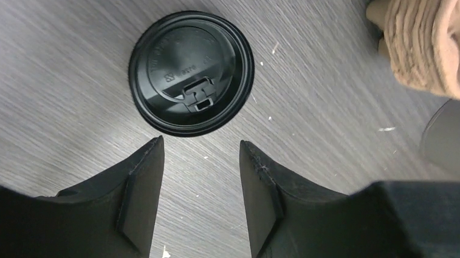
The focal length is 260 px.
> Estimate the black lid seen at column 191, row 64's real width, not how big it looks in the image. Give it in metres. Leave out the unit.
0.094
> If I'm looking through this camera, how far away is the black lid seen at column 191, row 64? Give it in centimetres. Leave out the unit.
20.1
